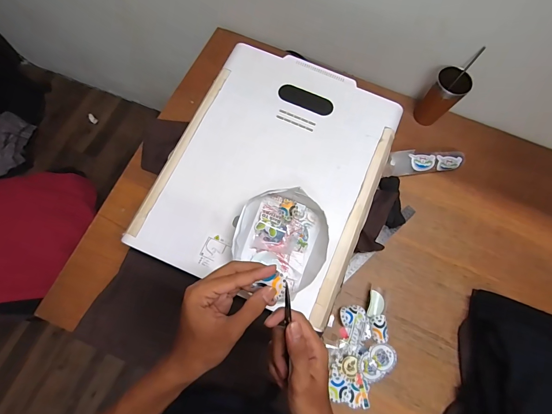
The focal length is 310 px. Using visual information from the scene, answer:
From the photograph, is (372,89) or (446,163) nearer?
(446,163)

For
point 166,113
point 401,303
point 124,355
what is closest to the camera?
point 124,355

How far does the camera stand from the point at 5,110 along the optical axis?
1724 mm

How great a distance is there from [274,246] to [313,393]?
0.263m

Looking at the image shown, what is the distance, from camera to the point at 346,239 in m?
0.581

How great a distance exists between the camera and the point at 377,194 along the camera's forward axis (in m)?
0.740

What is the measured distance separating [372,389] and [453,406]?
0.166m

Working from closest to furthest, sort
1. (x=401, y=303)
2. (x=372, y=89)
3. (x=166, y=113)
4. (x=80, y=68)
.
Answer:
(x=401, y=303)
(x=166, y=113)
(x=372, y=89)
(x=80, y=68)

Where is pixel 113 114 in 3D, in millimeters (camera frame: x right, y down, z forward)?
(-907, -519, 1717)

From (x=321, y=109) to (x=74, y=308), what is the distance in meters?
0.693

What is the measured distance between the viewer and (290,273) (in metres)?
0.550

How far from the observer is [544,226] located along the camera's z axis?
0.778 meters

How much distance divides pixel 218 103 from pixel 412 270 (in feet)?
1.903

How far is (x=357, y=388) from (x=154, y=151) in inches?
28.65

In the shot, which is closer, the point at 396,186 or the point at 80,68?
the point at 396,186

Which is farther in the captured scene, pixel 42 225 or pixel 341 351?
pixel 42 225

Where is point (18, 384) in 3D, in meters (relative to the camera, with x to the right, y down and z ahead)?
(-1.092, 0.752, 1.302)

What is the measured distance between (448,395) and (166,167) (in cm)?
76.3

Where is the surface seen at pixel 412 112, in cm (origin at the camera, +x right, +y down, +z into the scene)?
(39.5, -27.3, 88.8)

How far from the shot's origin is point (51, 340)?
1.345m

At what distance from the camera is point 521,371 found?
56.0 centimetres

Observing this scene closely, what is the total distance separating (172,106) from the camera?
851mm

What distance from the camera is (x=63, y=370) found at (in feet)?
4.328
